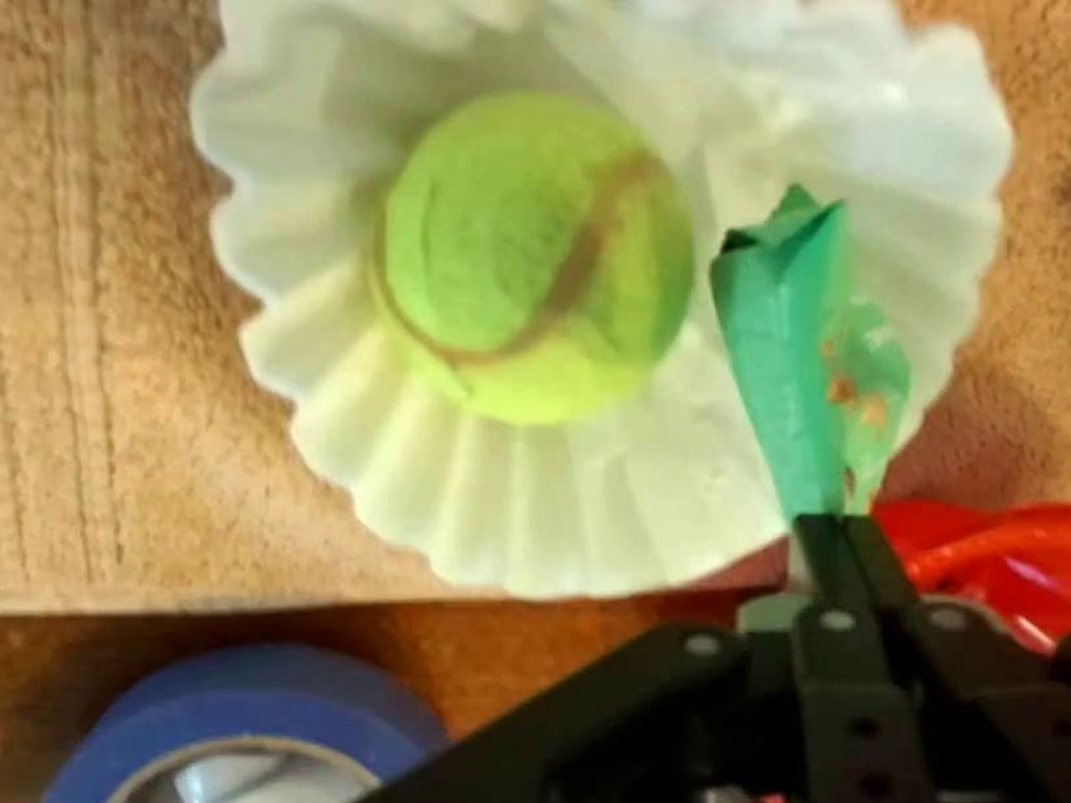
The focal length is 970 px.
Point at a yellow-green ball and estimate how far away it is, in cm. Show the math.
Pixel: (536, 265)
Endpoints: (448, 115), (623, 398)
Apparent size = √((623 − 448)² + (398 − 115)²) = 333 px
Physical size ≈ 6.0 cm
Distance = focal length × physical size ÷ apparent size = 970 × 6.0 ÷ 333 = 17.5 cm
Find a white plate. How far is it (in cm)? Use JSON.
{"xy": [542, 514], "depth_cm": 22.2}
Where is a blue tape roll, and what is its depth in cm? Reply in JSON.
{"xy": [242, 712], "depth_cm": 23.8}
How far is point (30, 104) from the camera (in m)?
0.171
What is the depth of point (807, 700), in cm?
10.2
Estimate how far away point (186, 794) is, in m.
0.245
